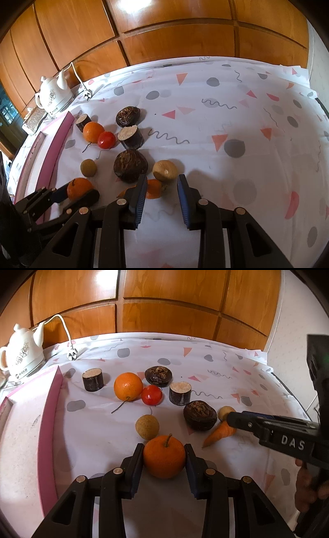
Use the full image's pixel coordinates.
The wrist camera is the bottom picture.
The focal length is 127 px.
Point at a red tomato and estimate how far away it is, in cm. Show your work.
Position in the image: (151, 398)
Opposite edges: (141, 392), (162, 398)
Span in the image = √((162 - 141)² + (398 - 392)²) = 22 px
True span ≈ 2.9 cm
Depth = focal length × true span / span in the image = 127 × 2.9 / 22 = 16.7 cm
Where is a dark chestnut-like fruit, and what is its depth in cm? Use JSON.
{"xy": [200, 415], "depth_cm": 14.7}
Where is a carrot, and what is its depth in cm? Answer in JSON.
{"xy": [218, 434], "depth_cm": 14.0}
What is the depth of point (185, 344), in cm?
37.7
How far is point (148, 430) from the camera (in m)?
0.128
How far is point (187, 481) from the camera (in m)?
0.106
